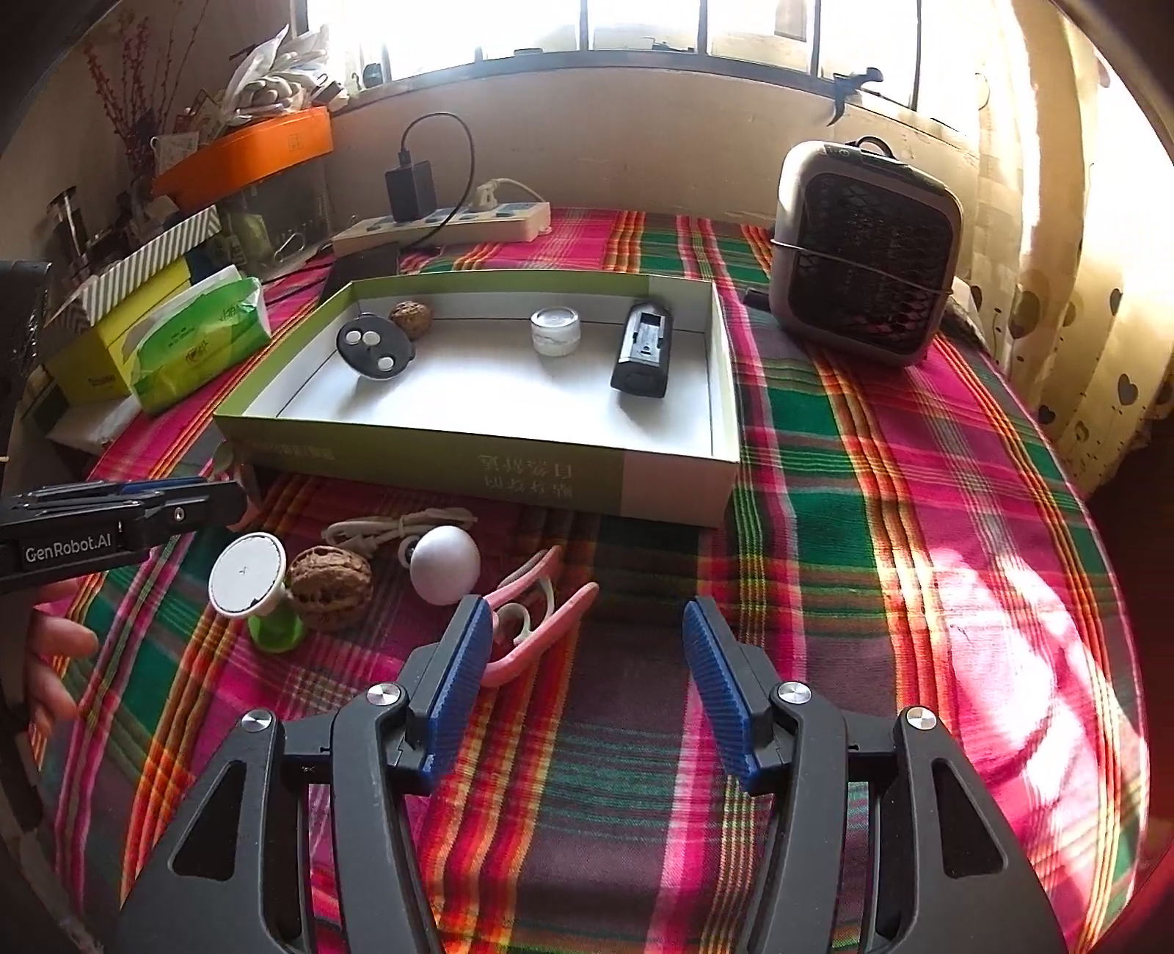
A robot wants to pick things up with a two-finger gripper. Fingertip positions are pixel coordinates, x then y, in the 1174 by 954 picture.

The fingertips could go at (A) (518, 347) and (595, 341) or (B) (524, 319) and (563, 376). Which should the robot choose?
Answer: A

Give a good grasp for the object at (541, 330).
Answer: [[514, 345], [599, 339]]

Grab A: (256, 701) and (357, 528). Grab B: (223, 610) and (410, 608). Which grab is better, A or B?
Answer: B

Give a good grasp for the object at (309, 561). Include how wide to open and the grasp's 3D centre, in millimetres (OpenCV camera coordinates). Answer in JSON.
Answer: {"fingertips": [[288, 688], [301, 531]], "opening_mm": 66, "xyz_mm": [-106, 40, 135]}

